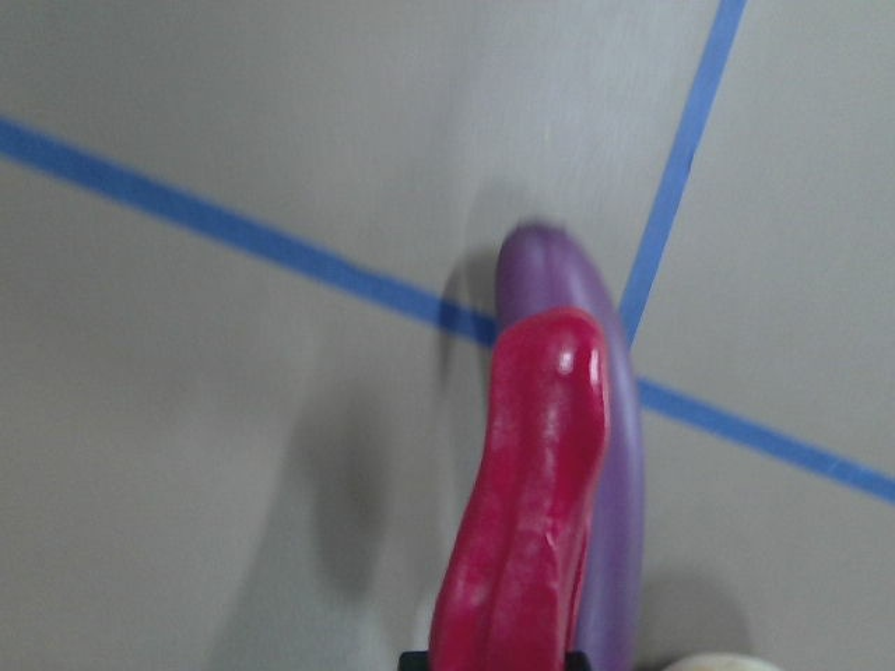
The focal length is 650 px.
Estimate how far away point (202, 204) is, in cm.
18.1
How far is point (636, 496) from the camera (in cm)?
18.6
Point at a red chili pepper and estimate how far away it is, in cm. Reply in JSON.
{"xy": [508, 600], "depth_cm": 12.8}
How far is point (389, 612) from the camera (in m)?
0.205
